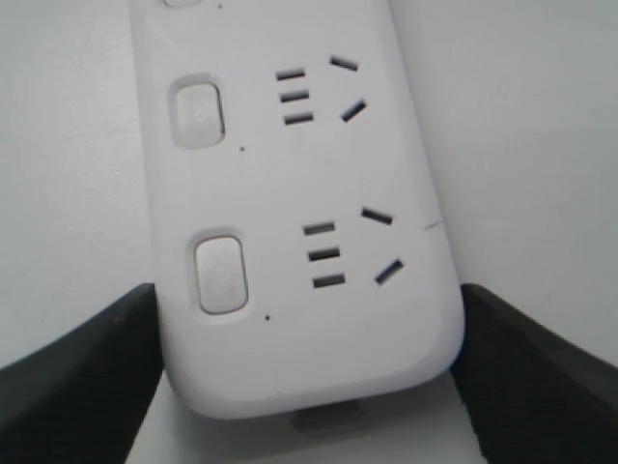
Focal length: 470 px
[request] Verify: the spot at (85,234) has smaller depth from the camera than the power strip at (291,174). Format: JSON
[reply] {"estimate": false}
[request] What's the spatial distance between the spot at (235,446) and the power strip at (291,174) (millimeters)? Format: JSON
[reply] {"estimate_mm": 77}
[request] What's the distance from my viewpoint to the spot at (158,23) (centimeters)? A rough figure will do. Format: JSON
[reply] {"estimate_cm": 14}
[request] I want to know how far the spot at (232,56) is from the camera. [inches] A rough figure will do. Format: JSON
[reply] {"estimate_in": 5}
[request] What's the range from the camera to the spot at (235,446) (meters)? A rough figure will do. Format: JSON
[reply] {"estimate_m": 0.13}
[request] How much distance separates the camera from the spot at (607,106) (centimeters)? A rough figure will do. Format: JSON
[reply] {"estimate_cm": 16}
